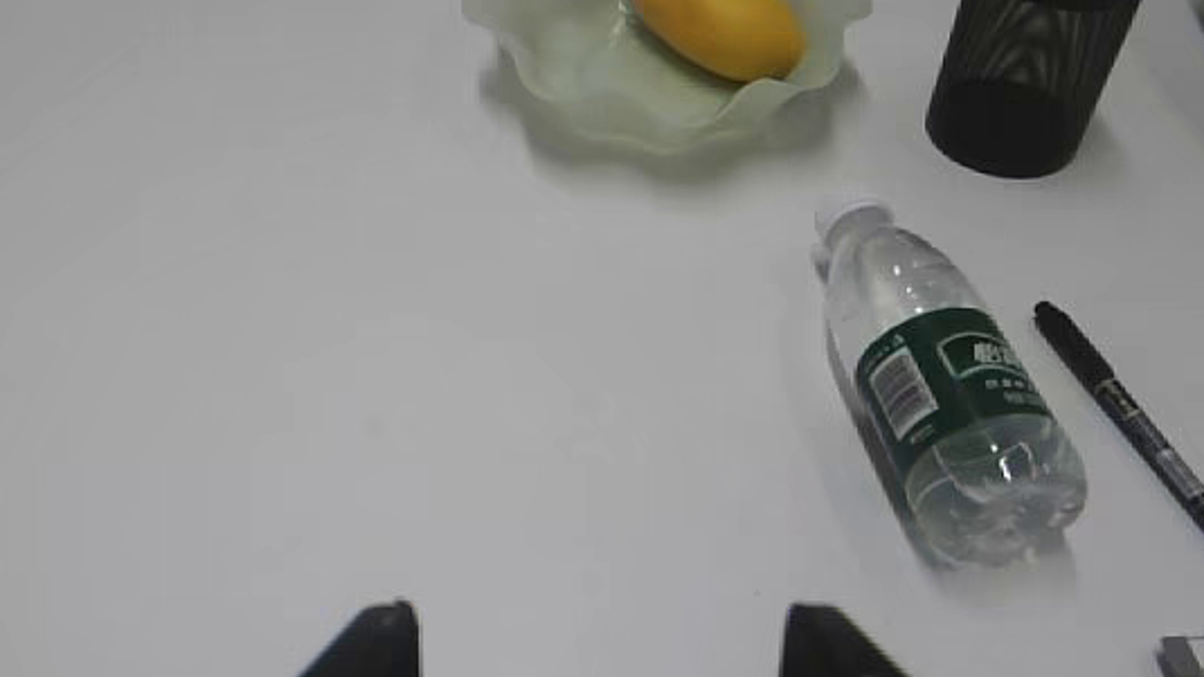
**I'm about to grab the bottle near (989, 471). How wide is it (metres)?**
0.055 m

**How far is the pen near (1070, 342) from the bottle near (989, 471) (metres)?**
0.128 m

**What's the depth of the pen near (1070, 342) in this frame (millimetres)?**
479 mm

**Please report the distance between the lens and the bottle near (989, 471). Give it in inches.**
15.1 in

